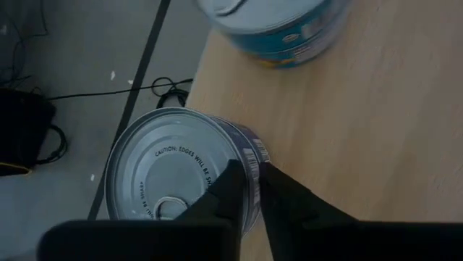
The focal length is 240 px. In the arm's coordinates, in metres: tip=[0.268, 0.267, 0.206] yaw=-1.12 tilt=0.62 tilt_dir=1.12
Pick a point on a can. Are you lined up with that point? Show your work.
Can: at (176, 148)
Where the gripper would land, going straight down: (280, 169)
Gap right in the image ≈ -0.034 m
Gap up in the image ≈ 0.012 m
Image right, in the arm's axes = (cos(yaw), sin(yaw)) = (cos(-1.12), sin(-1.12)) = (0.436, -0.900)
Image up, in the arm's axes = (-sin(yaw), cos(yaw)) = (0.900, 0.436)
Move = gap right × image right + gap up × image up = -0.034 × (0.436, -0.900) + 0.012 × (0.900, 0.436) = (-0.004, 0.036) m
New position = tip + move = (0.268, 0.267) + (-0.004, 0.036) = (0.264, 0.303) m
Length of the move = √((-0.004)² + 0.036²) = 0.036 m
Lined up (within 0.02 m)? 0.036 ≥ 0.02, so no
